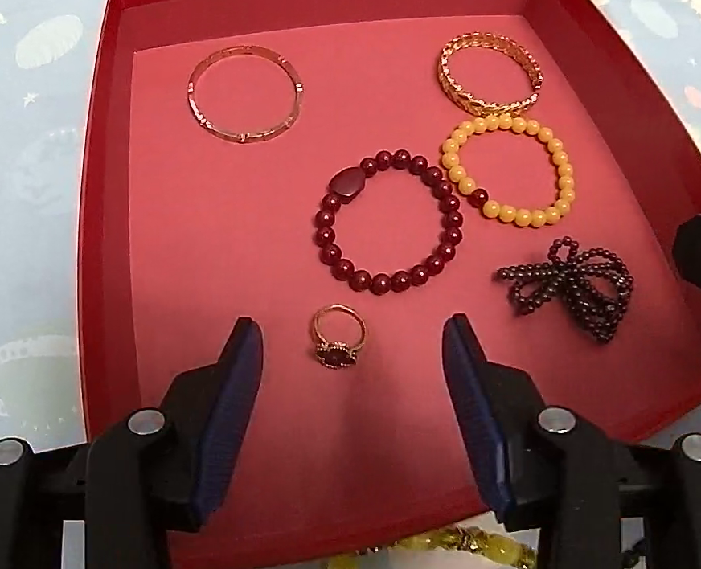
In terms of depth, which comes first from the camera: the point at <452, 62> or the red tray at pixel <107, 190>?
Answer:
the red tray at pixel <107, 190>
Along the viewing direction, how far away is the point at <495, 468> in centimetres? No need to be exact.
Answer:
8 cm
Figure out the depth difference between the red stone at pixel <338, 337> and the closer point at <469, 367>
[centimetres] No need to be exact.
Answer:
8 cm
Verify: the point at <423, 466> has smaller depth from the camera than the point at <395, 206>.
Answer:
yes
How far into the scene is the point at <590, 410>, counting from the camera in centimetres? No need to be exact.
Answer:
18 cm
What's the depth to the point at <18, 211> in centimetres? No need to be exact.
Answer:
19 cm
